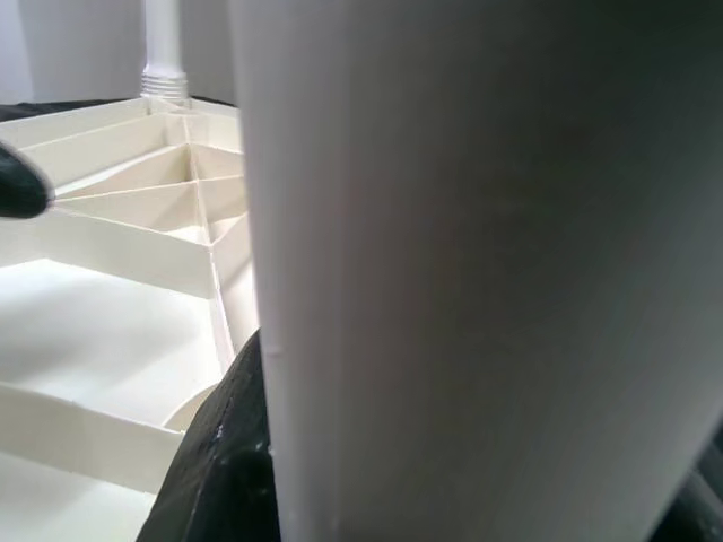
**Give me the depth of pixel x=286, y=255. A rough figure will do.**
6 cm.

**Can you tell how far pixel x=471, y=376 is from the camera? A rough figure will do.**
6 cm.

**Let me know the depth of pixel x=414, y=41. A rough figure will do.**
5 cm.

**Kindly provide the distance between pixel x=511, y=407 and pixel x=247, y=448. A rough figure will do.**
4 cm.

**Q: distance between pixel x=286, y=255 and pixel x=644, y=402? A rough figure will do.**
5 cm.

**What is the distance between the camera and pixel x=198, y=444? A rough figure will do.**
7 cm.

